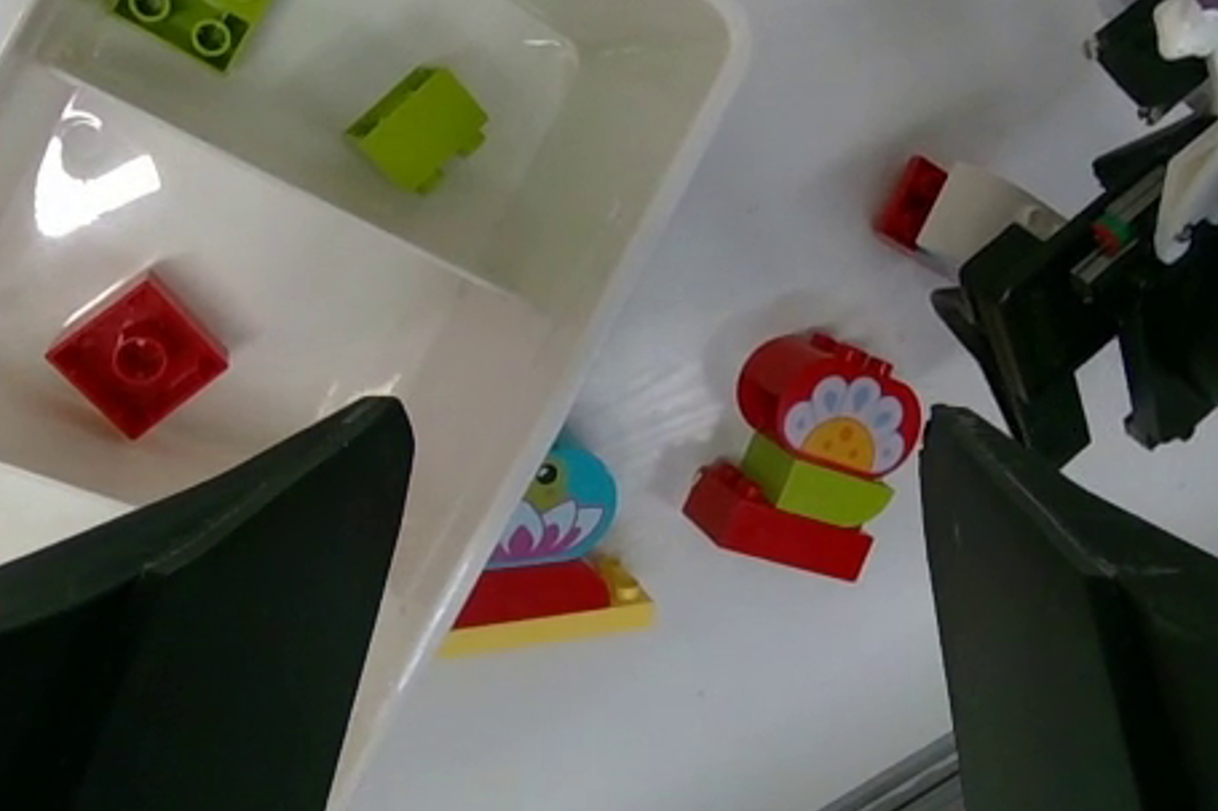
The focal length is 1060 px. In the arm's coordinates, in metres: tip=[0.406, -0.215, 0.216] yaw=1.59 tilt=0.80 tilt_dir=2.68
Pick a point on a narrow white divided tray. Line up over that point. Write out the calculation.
Narrow white divided tray: pixel (81, 159)
Going straight down, the gripper lands at: (399, 251)
Gap right in the picture: about -0.083 m
Gap up in the picture: about 0.031 m
Picture right, in the arm's axes = (cos(yaw), sin(yaw)) = (cos(1.59), sin(1.59)) = (-0.019, 1.000)
Picture up, in the arm's axes = (-sin(yaw), cos(yaw)) = (-1.000, -0.019)
Move = gap right * picture right + gap up * picture up = -0.083 * (-0.019, 1.000) + 0.031 * (-1.000, -0.019) = (-0.029, -0.084) m
New position = tip + move = (0.406, -0.215) + (-0.029, -0.084) = (0.377, -0.299) m
Distance to move = sqrt((-0.029)^2 + (-0.084)^2) = 0.089 m
Already lined up (within 0.02 m)? 0.089 >= 0.02, so no
